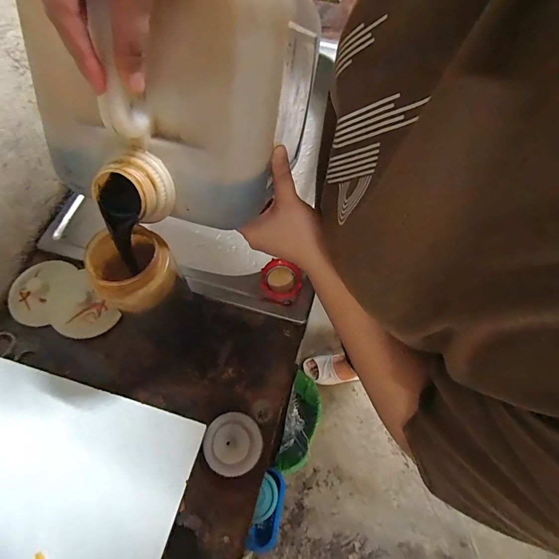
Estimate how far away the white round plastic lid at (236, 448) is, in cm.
38.4
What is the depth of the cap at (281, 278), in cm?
48.2
